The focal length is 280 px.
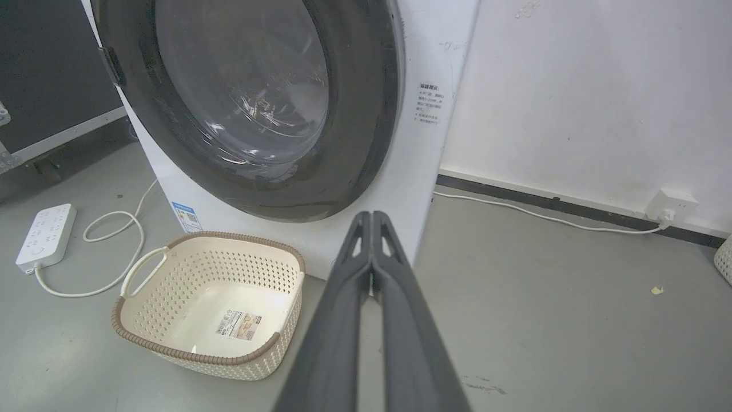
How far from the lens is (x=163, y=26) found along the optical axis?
406 mm

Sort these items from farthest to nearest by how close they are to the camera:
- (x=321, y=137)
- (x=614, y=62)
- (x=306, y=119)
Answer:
(x=614, y=62), (x=306, y=119), (x=321, y=137)

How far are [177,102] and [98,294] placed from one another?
1.724 ft

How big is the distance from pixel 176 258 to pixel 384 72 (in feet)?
1.853

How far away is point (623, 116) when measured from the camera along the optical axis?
70.7cm

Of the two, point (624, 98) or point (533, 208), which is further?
point (533, 208)

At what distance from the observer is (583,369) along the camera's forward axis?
0.549 m

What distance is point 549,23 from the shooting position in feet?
2.135

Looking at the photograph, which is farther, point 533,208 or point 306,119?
point 533,208

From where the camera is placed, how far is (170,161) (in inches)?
22.93

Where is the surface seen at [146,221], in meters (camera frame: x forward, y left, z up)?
(0.828, 0.656, -0.053)

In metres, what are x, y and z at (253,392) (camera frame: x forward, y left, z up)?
(0.500, 0.202, -0.345)

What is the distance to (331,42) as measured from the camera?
0.294 meters

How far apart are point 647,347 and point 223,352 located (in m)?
0.915

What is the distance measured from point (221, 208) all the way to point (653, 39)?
1.066 meters

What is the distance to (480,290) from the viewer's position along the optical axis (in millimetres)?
693

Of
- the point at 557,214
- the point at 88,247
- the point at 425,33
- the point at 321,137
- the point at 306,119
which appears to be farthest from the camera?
the point at 557,214

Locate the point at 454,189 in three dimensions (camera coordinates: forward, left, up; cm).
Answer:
(100.1, -32.5, 5.2)

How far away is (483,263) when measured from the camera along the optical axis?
759 mm

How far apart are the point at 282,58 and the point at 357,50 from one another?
173 mm

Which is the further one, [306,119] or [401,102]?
[306,119]

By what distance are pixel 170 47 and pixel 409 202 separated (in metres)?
0.448

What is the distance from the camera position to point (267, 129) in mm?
492
